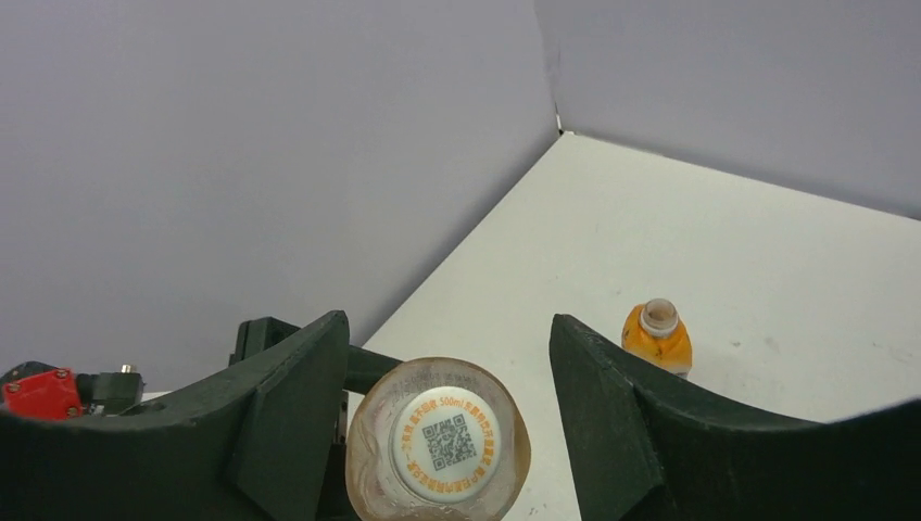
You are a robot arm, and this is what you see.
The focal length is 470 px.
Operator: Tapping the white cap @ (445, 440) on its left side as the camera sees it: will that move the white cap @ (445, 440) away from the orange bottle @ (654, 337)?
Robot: No
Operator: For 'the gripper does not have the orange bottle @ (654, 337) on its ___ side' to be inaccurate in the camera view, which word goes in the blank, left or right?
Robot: Right
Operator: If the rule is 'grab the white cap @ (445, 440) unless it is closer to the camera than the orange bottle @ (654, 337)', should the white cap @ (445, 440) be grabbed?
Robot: No
